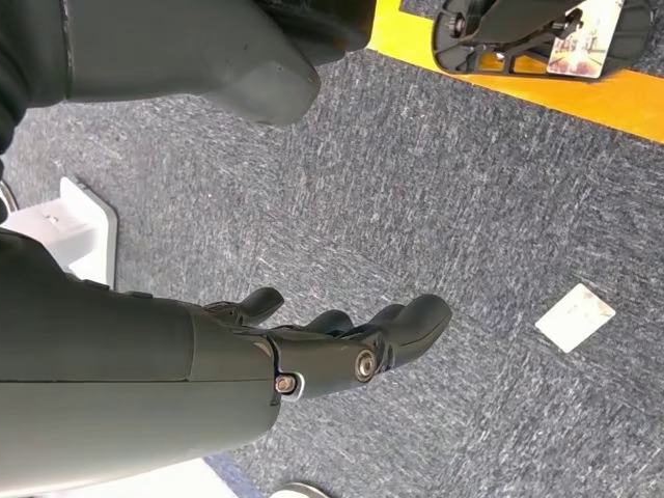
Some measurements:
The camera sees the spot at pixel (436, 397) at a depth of 72.6 cm.
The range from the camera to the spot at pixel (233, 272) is 96.4 cm.
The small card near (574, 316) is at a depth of 56.7 cm.
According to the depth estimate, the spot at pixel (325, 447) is 91.9 cm from the camera.
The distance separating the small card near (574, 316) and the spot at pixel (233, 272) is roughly 63.8 cm.
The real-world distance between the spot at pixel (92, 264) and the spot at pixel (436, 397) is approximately 101.5 cm.
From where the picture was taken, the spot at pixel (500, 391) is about 65.4 cm away.
